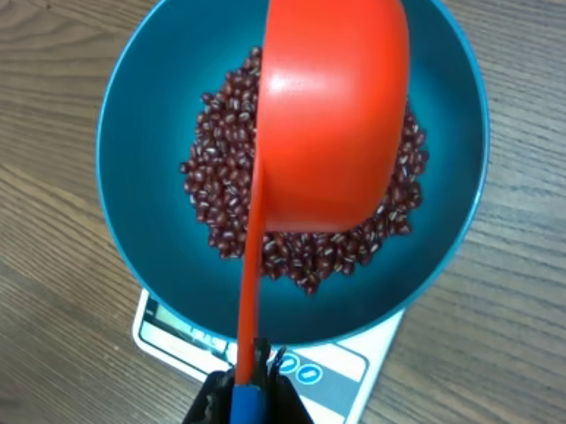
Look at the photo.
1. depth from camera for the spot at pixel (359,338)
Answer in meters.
Around 0.26 meters.
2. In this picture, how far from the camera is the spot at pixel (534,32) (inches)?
Depth: 10 inches.
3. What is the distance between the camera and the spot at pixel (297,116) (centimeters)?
Maybe 10 centimeters.
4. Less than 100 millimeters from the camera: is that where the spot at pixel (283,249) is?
Nope
